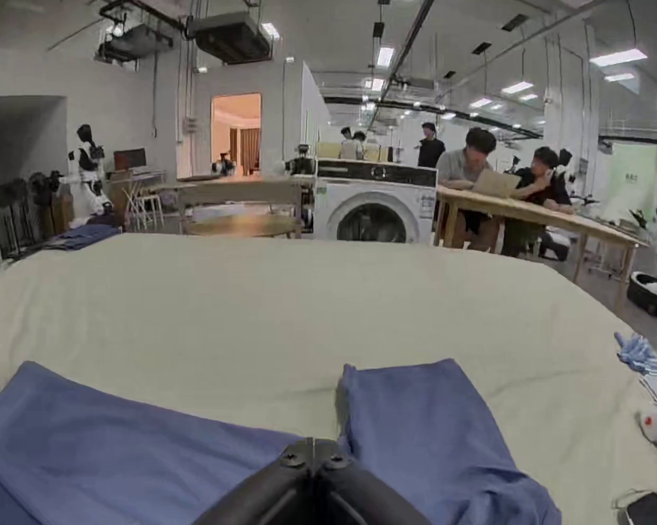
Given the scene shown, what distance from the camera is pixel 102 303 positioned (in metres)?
0.474

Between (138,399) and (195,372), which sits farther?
(195,372)

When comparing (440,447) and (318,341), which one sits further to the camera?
(318,341)

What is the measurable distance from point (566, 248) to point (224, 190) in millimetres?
4202

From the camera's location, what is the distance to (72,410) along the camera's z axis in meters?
0.227

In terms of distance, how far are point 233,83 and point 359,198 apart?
577.3 cm

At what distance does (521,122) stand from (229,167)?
757.4cm

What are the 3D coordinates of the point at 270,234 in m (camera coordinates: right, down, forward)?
(-0.317, -0.161, 1.649)

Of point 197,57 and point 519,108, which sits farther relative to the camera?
point 519,108

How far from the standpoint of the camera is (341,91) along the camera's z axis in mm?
7216

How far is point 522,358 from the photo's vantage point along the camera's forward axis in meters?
0.389

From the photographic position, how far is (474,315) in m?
0.524

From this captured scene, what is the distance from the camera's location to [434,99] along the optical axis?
7.107m

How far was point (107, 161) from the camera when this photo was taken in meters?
4.232

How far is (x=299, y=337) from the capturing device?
1.371ft

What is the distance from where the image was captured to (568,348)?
423 millimetres

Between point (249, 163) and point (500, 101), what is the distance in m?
6.604

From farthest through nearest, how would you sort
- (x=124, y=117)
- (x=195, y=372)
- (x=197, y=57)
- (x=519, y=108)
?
(x=519, y=108), (x=197, y=57), (x=124, y=117), (x=195, y=372)

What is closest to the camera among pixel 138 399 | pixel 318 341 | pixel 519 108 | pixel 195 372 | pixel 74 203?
pixel 138 399

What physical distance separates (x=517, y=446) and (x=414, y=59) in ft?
28.873

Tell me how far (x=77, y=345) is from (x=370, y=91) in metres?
8.436

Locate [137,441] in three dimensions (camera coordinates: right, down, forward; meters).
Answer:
(-0.186, 0.167, 0.214)

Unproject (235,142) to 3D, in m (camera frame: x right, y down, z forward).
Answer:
(-2.024, -2.748, 6.255)
